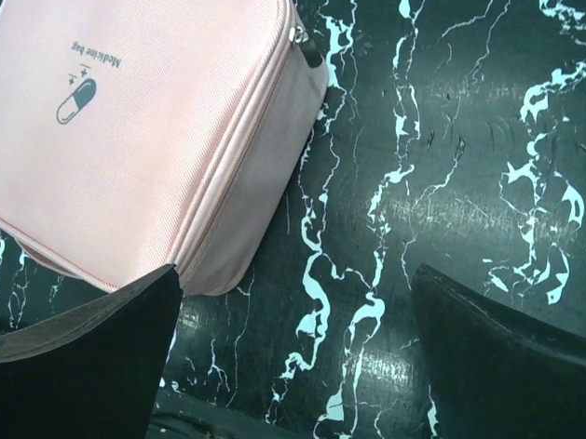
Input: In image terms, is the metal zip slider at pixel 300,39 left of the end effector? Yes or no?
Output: No
